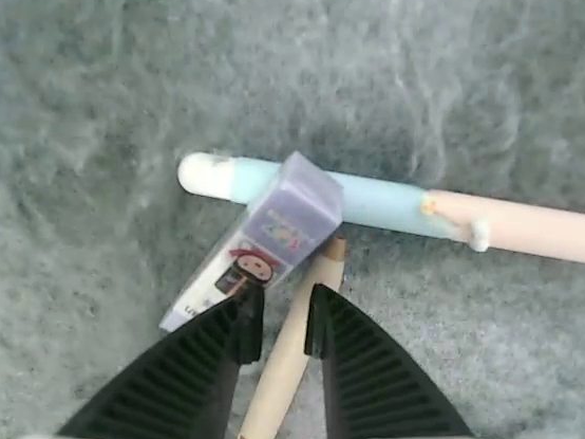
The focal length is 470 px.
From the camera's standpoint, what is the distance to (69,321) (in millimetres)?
153

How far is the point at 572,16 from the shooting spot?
0.381 ft

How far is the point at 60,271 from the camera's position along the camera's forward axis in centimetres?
14.8

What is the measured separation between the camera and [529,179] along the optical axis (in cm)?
12.8

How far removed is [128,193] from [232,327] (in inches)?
2.08

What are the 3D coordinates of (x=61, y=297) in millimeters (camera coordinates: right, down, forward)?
(-73, 25, 151)

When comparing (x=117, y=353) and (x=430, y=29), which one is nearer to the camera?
(x=430, y=29)

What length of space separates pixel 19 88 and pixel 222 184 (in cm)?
6.2

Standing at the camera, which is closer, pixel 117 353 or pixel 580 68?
pixel 580 68

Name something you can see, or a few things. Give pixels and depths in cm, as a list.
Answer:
- sleeved eraser (265, 234): 12.5 cm
- beige pencil (290, 361): 14.3 cm

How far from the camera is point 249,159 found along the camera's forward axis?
0.438ft

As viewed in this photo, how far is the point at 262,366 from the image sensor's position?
0.155m

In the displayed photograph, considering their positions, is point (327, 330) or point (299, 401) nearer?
point (327, 330)

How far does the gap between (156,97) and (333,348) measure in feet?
0.266

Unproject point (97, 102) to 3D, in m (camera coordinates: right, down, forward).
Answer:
(-0.054, -0.032, 0.133)

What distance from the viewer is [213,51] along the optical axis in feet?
0.412

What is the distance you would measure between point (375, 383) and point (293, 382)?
5.5 cm

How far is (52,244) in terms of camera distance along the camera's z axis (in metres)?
0.146
